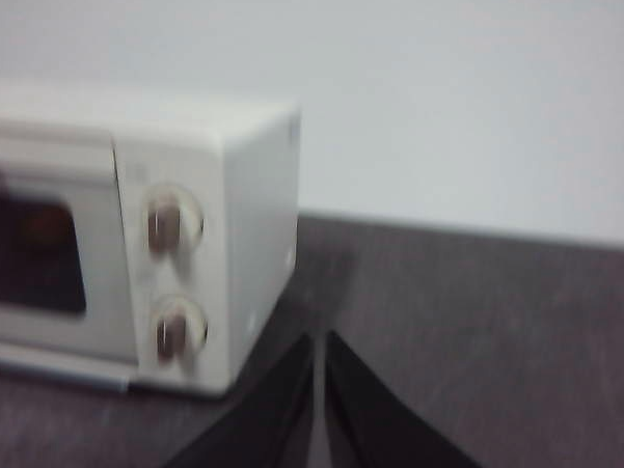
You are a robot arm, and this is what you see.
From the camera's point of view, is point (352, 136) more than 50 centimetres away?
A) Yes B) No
A)
